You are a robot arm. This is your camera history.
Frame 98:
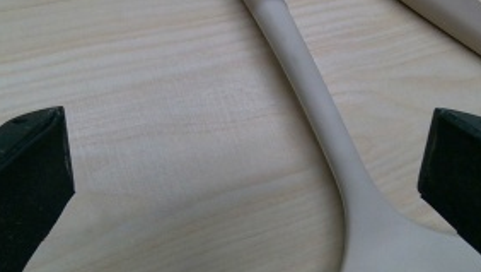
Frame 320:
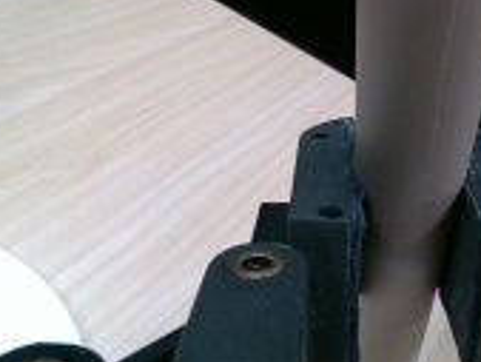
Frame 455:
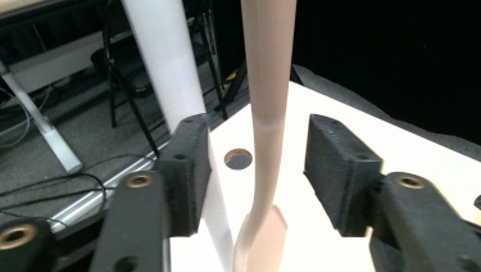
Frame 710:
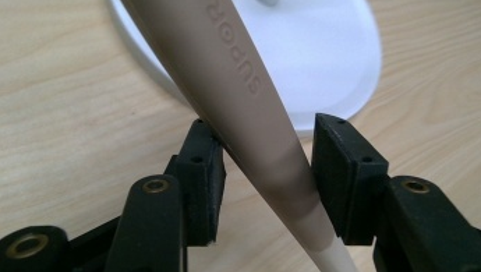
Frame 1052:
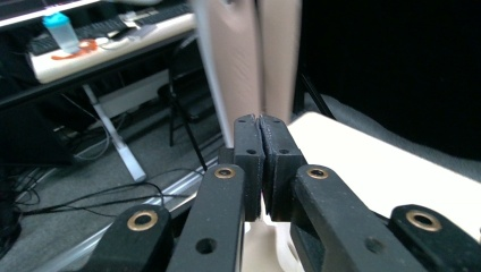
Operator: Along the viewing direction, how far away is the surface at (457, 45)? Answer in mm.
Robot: 957 millimetres.
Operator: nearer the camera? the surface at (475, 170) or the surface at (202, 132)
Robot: The surface at (475, 170).
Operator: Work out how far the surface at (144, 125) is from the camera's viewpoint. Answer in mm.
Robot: 1899 millimetres.
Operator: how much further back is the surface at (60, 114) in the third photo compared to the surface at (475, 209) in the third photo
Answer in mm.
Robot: 1223 millimetres.
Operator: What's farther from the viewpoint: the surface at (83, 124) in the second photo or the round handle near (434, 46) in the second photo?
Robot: The surface at (83, 124) in the second photo.
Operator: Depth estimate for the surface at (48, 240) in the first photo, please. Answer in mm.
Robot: 143 millimetres.
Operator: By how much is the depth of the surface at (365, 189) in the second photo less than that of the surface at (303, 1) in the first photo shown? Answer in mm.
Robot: 108 millimetres.
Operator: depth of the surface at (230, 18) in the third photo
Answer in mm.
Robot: 1353 millimetres.
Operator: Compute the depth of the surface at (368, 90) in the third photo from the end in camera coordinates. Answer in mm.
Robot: 1381 millimetres.
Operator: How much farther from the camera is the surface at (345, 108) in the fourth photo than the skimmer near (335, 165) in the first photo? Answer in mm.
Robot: 47 millimetres.
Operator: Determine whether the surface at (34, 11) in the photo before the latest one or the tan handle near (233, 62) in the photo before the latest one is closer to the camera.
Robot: The tan handle near (233, 62) in the photo before the latest one.
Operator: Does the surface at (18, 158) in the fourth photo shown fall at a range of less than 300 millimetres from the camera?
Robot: Yep.
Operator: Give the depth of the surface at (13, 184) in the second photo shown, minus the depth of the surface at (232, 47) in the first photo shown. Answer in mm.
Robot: 192 millimetres.
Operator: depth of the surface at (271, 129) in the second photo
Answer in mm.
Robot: 449 millimetres.
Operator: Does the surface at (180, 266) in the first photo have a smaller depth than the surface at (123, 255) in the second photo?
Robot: Yep.
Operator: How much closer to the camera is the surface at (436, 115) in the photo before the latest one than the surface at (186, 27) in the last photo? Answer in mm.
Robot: 973 millimetres.
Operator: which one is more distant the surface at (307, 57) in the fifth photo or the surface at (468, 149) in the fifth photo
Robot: The surface at (307, 57) in the fifth photo.
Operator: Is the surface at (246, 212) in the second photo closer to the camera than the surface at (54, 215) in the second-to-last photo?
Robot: Nope.
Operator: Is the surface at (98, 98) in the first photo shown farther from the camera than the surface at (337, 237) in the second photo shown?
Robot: Yep.
